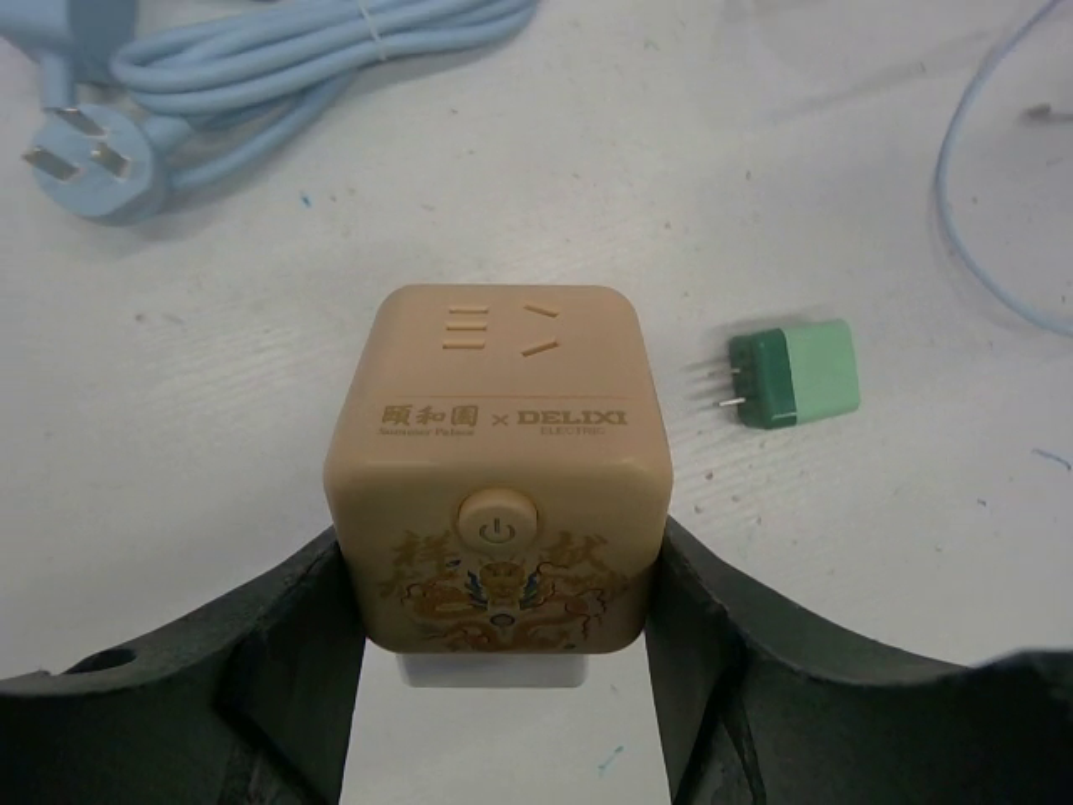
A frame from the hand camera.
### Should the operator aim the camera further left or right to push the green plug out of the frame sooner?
left

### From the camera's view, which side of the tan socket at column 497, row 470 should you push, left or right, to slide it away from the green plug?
right

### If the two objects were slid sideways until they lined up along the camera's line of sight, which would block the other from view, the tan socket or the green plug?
the tan socket

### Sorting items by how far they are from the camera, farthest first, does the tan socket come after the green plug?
yes

